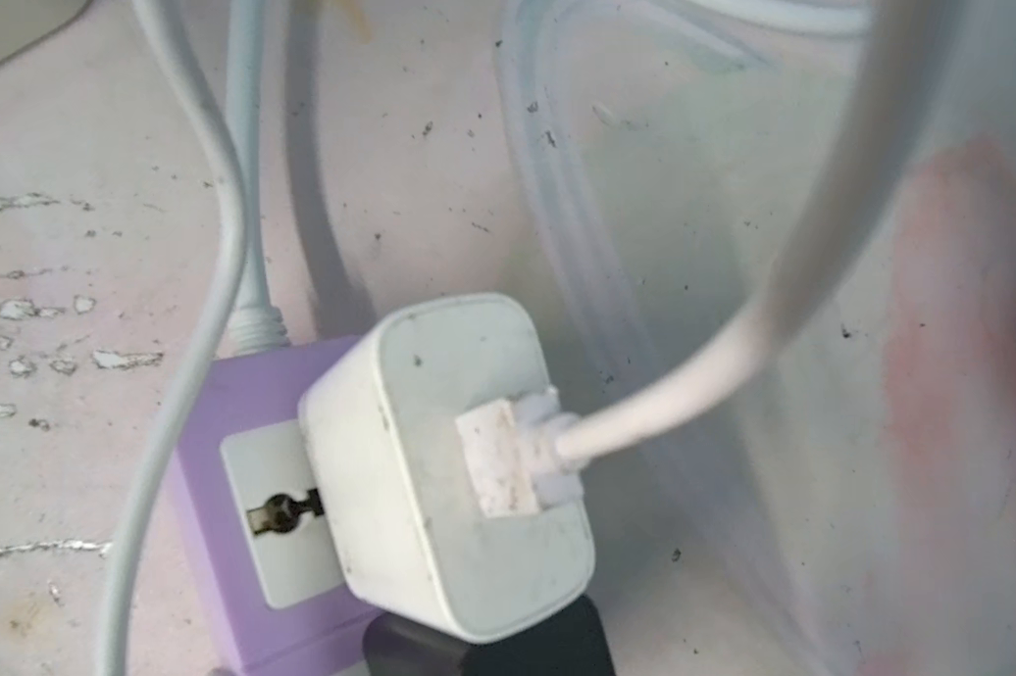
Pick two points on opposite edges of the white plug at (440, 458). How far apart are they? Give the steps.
True size ≈ 4.8 cm
Edges: (399, 310), (492, 639)
Size in pixels = √((492 − 399)² + (639 − 310)²) = 342 px
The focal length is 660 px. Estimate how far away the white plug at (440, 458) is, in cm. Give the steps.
Distance = focal length × true size / size in pixels = 660 × 4.8 / 342 = 9.3 cm
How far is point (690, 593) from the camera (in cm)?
19.2
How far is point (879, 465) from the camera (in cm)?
20.0
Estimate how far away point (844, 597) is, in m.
0.20
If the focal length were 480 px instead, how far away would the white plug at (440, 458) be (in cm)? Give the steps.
Distance = focal length × true size / size in pixels = 480 × 4.8 / 342 = 6.7 cm
